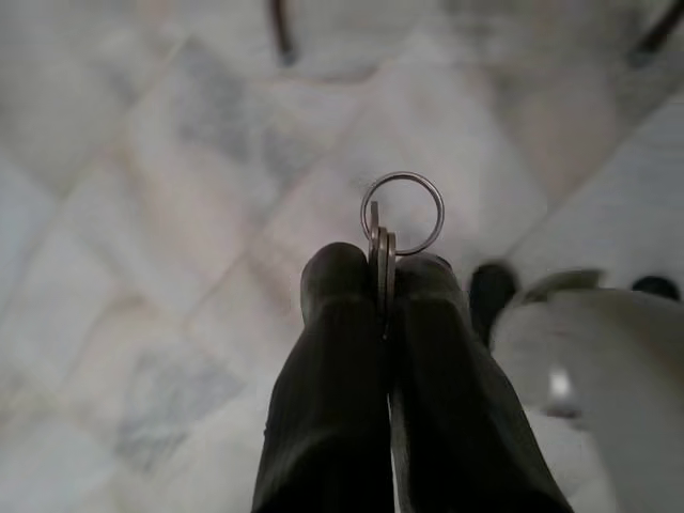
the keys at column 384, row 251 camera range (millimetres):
85
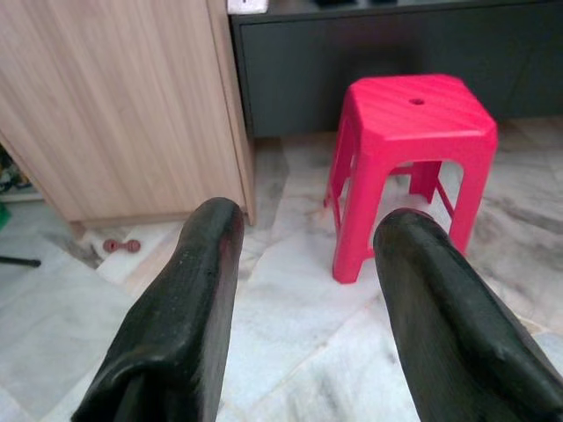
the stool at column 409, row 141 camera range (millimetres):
662
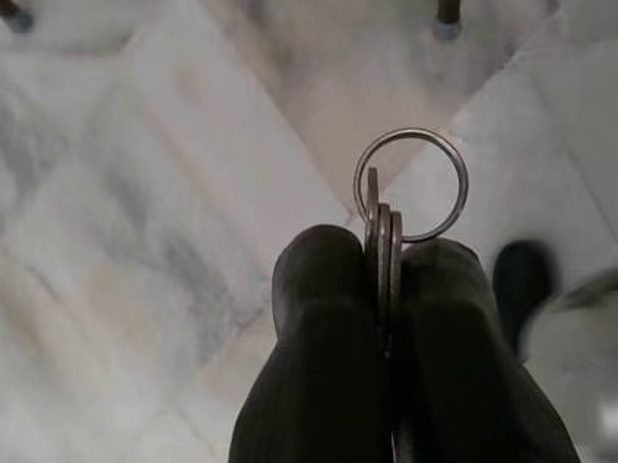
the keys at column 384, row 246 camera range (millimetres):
86
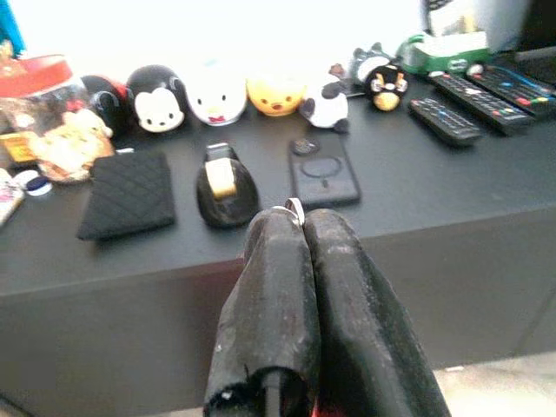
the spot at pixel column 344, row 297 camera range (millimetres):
60
